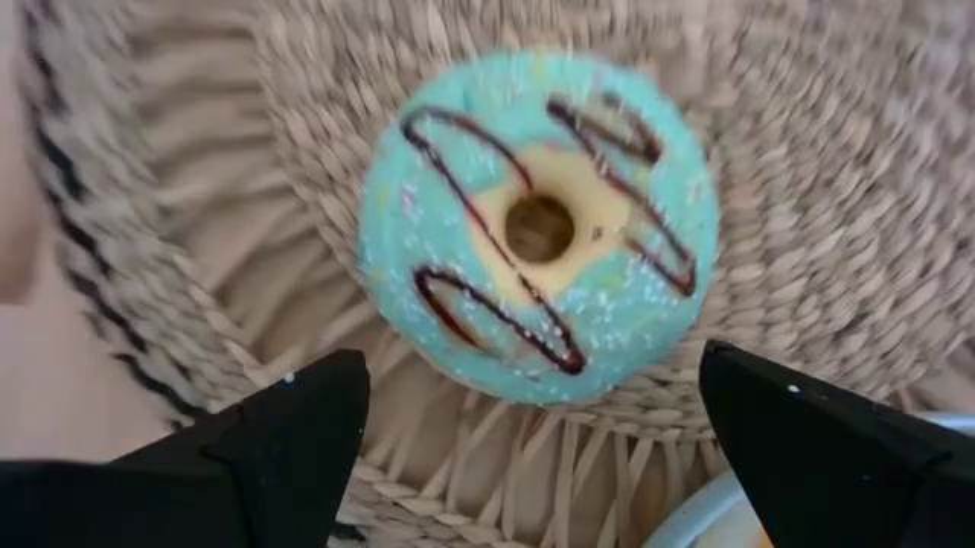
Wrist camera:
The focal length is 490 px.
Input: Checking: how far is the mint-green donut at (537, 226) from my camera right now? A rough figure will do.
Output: 11 cm
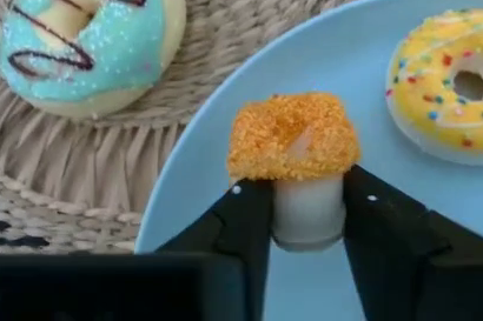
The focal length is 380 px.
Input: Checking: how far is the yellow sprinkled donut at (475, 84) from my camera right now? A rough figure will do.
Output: 11 cm
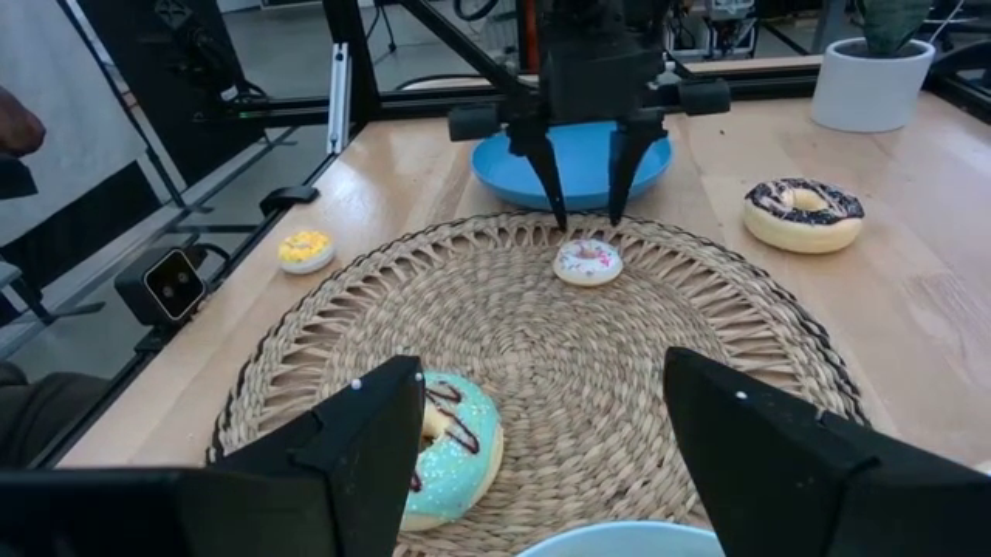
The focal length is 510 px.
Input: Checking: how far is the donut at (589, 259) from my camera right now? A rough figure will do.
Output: 36 cm
